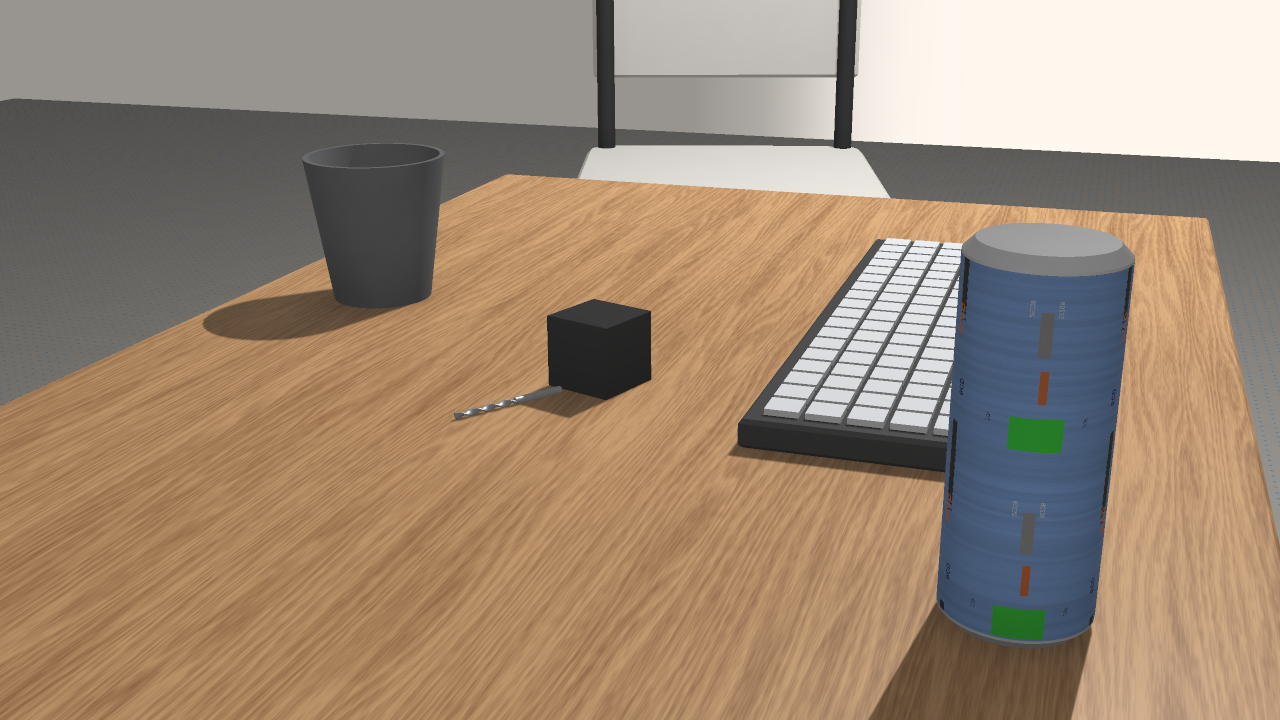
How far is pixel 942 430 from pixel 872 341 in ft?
0.409

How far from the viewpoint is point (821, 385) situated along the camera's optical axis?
66.3 centimetres

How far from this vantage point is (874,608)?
0.486 m

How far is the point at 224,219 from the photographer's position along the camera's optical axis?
381.1 cm

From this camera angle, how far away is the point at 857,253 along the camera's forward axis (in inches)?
37.71

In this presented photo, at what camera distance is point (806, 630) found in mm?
471

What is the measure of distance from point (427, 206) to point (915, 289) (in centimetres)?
29.5

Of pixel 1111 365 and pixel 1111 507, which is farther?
pixel 1111 507

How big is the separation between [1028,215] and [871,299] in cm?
33.1

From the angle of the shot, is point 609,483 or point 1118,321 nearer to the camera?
point 1118,321

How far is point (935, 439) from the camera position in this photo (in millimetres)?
597

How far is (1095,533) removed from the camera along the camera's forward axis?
450 mm

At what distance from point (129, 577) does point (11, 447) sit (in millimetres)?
160

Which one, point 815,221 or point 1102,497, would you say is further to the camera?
point 815,221

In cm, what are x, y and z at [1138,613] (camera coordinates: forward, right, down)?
(48.1, 17.3, 8.8)

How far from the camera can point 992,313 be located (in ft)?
1.403

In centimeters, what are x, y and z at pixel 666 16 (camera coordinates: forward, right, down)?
(217.1, 4.2, -53.9)

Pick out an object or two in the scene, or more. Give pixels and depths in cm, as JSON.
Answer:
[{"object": "can", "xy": [1032, 430], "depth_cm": 43.1}, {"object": "cup", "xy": [377, 219], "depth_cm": 81.2}]
